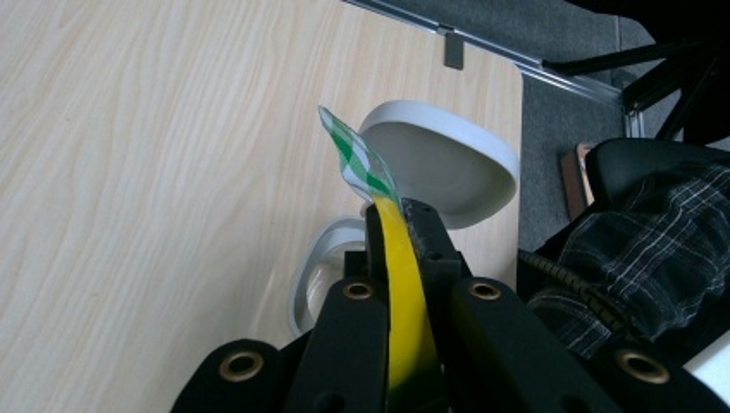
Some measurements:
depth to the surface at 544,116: 1303 millimetres
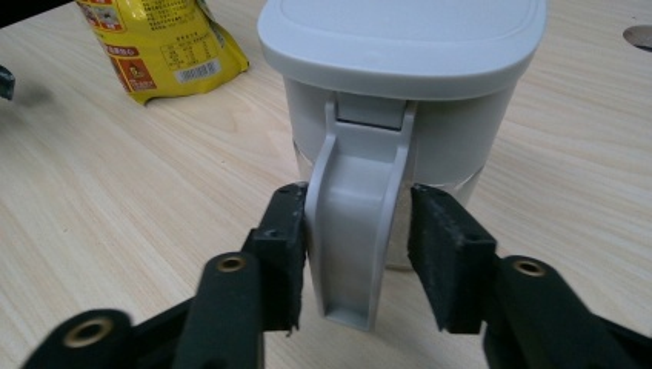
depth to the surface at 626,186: 183 millimetres
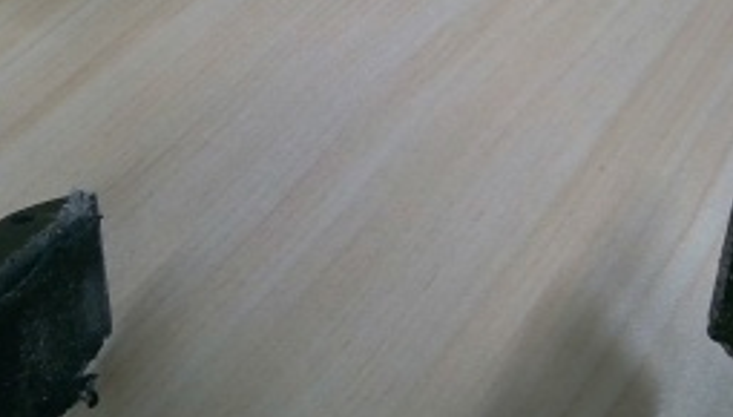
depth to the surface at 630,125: 128 millimetres
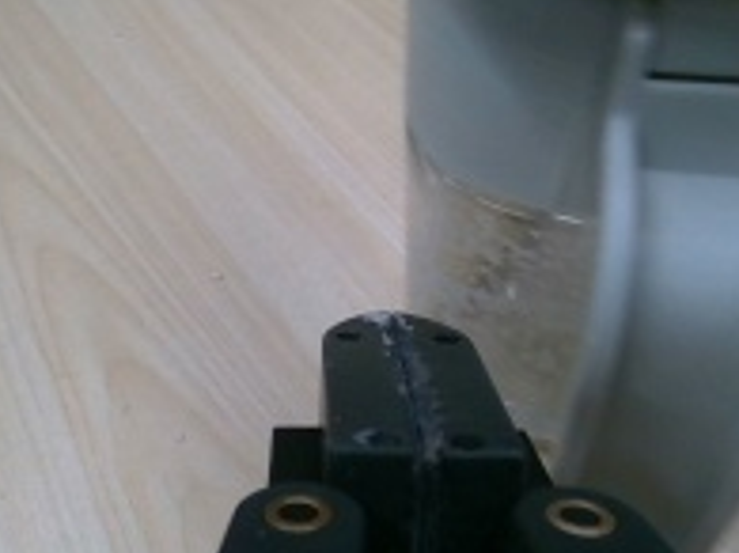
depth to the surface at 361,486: 77 millimetres
